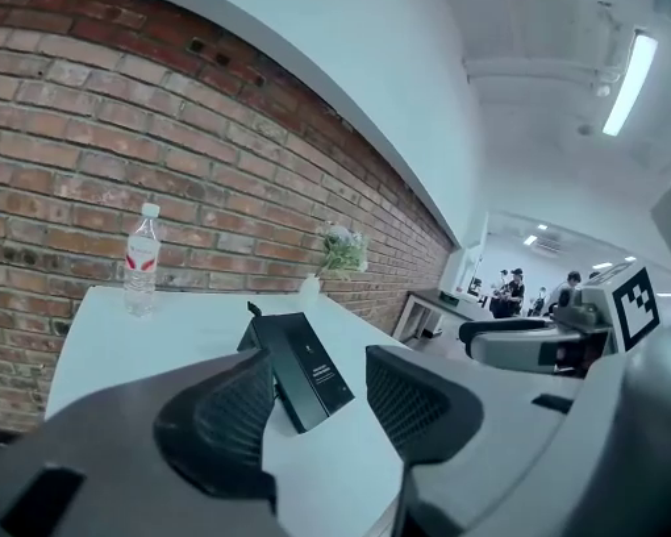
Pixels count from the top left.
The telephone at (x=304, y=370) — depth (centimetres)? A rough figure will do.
around 30 centimetres

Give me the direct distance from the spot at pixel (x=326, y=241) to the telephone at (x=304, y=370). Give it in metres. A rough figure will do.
around 0.40 metres

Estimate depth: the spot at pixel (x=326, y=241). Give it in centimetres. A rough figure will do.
around 62 centimetres

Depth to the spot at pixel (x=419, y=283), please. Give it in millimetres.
around 2008 millimetres

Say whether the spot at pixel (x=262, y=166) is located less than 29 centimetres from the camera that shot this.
no

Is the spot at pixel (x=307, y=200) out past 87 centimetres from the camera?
no

